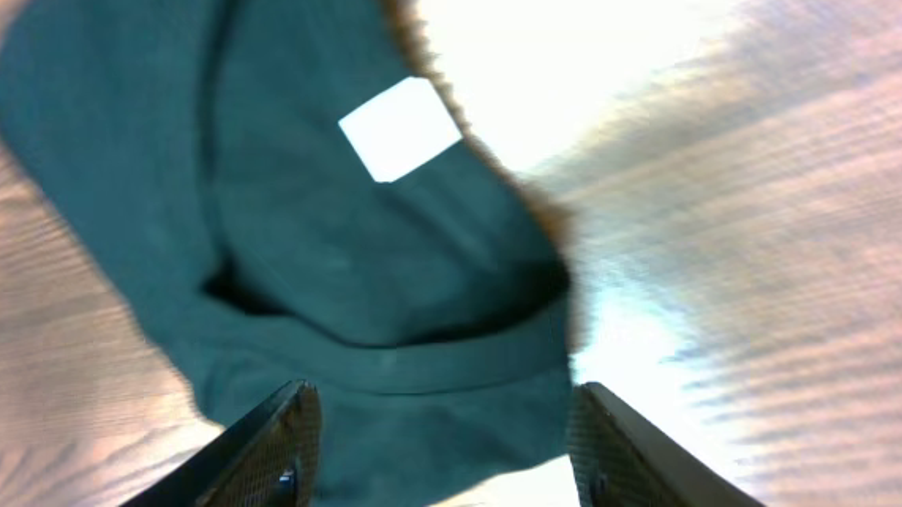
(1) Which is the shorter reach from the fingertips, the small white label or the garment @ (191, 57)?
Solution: Comparing distances from the fingertips to the small white label and to the garment, the shorter one belongs to the small white label.
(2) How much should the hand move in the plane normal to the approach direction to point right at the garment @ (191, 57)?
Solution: The in-plane displacement from the gripper axis to the garment @ (191, 57) amounts to 116 mm left and 42 mm up.
